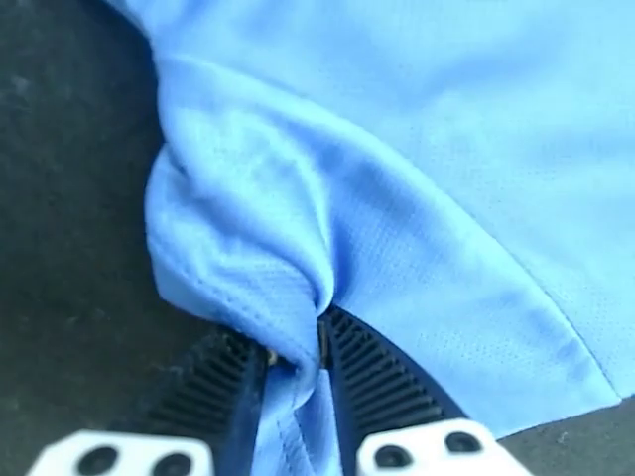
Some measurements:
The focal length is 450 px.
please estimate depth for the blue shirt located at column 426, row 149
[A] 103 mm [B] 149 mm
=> A
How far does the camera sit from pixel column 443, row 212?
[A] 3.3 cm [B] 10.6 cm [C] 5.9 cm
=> B
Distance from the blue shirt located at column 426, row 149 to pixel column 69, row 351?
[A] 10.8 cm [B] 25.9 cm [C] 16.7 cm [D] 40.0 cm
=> A
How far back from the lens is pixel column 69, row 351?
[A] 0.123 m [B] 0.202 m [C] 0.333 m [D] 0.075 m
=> A
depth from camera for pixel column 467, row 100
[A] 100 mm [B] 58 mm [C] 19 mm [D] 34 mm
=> A
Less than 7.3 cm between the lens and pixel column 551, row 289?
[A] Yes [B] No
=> B
